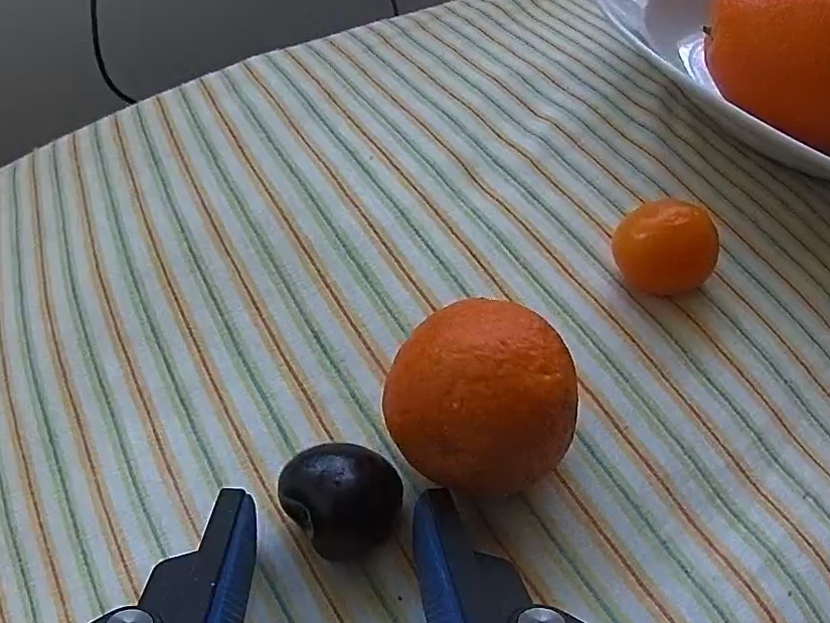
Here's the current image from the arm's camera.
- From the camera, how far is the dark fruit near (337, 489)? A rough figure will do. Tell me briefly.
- Looking through the camera, the dark fruit near (337, 489) is about 112 millimetres away.
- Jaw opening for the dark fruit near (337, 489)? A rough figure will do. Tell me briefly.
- For the dark fruit near (337, 489), the width is 21 millimetres.
